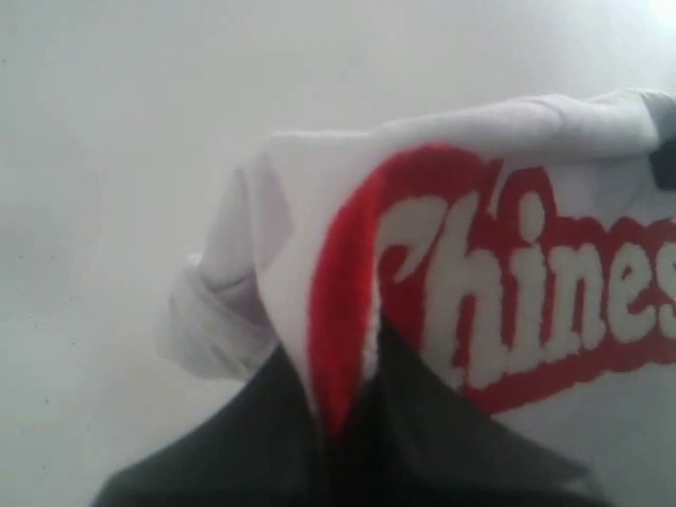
Checking: how far is the point at (491,68) from the point at (129,123), in inches?

16.4 inches.

Is the point at (129,123) at a shallower depth than the point at (627,32)? Return a boolean.

True

Work out how far the point at (305,31) is from the camera's viewpoint. Give it in inches.

22.9 inches.

Who's farther from the camera here, the point at (34,455) or the point at (491,68)?

The point at (491,68).

Along the viewing direction, how far away is the point at (30,271), in inches?

20.3 inches.

How far is the point at (257,96) from me, looking through this camera, in inches?

22.7 inches.

How much is the distance from the point at (627,32) to the point at (30,271), in inches?

28.6 inches.

